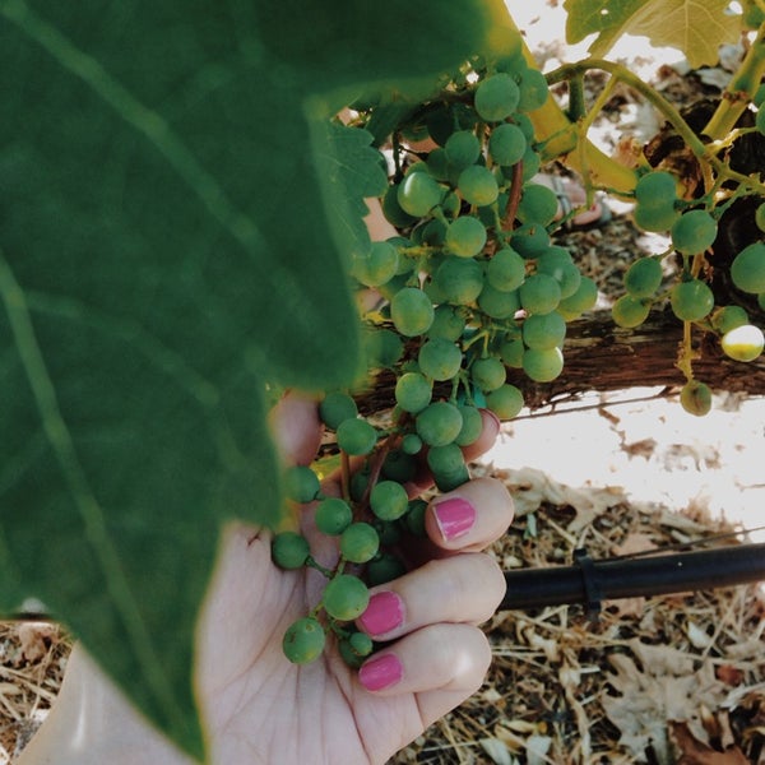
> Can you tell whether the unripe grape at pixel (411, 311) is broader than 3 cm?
no
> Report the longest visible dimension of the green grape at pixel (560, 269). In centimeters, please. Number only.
1.3
